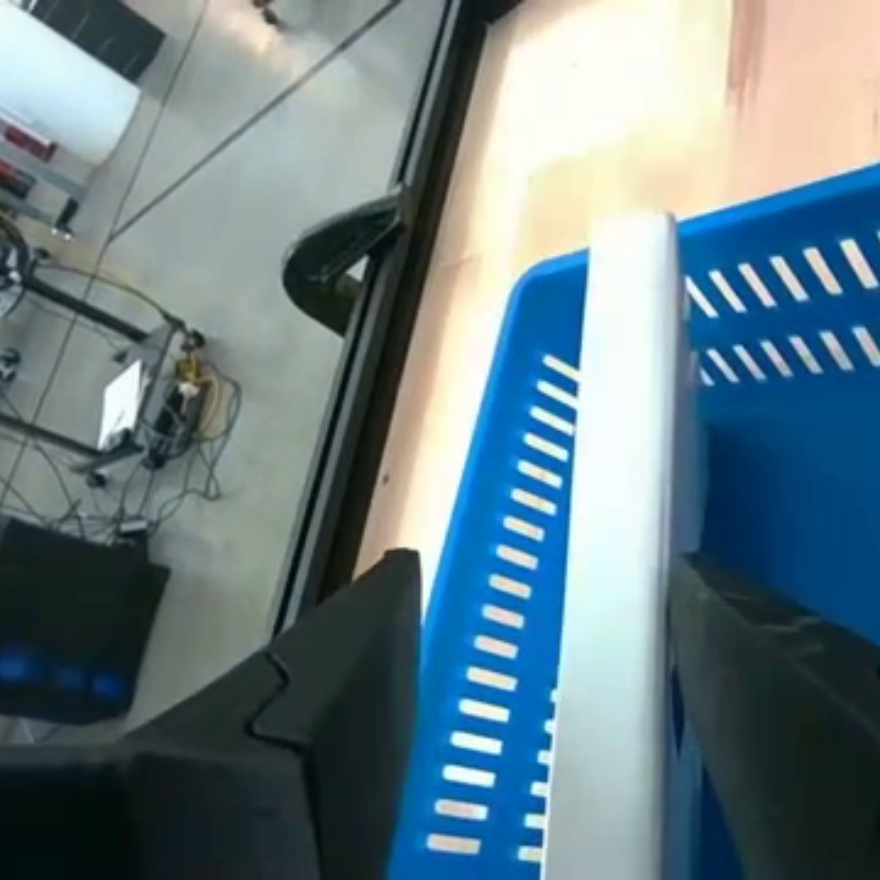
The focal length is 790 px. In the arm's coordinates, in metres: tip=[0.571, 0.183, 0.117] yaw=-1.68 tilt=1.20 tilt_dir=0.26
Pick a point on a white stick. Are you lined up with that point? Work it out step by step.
White stick: pixel (629, 514)
Where the gripper would land if lowered straight down: (583, 606)
Gap right in the image ≈ 0.009 m
Gap up in the image ≈ 0.011 m
Image right, in the arm's axes = (cos(yaw), sin(yaw)) = (cos(-1.68), sin(-1.68)) = (-0.109, -0.994)
Image up, in the arm's axes = (-sin(yaw), cos(yaw)) = (0.994, -0.109)
Move = gap right × image right + gap up × image up = 0.009 × (-0.109, -0.994) + 0.011 × (0.994, -0.109) = (0.010, -0.010) m
Goal = tip + move = (0.571, 0.183) + (0.010, -0.010) = (0.581, 0.173) m
Distance to move = √(0.010² + (-0.010)²) = 0.014 m
Lined up (within 0.02 m)? 0.014 < 0.02, so yes
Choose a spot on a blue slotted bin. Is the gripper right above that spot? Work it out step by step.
Blue slotted bin: pixel (861, 465)
Where the gripper would land if lowered straight down: (583, 606)
Gap right in the image ≈ 0.026 m
Gap up in the image ≈ 0.054 m
Image right, in the arm's axes = (cos(yaw), sin(yaw)) = (cos(-1.68), sin(-1.68)) = (-0.109, -0.994)
Image up, in the arm's axes = (-sin(yaw), cos(yaw)) = (0.994, -0.109)
Move = gap right × image right + gap up × image up = 0.026 × (-0.109, -0.994) + 0.054 × (0.994, -0.109) = (0.051, -0.032) m
Goal = tip + move = (0.571, 0.183) + (0.051, -0.032) = (0.622, 0.151) m
Distance to move = √(0.051² + (-0.032)²) = 0.060 m
Lined up (within 0.02 m)? 0.060 ≥ 0.02, so no
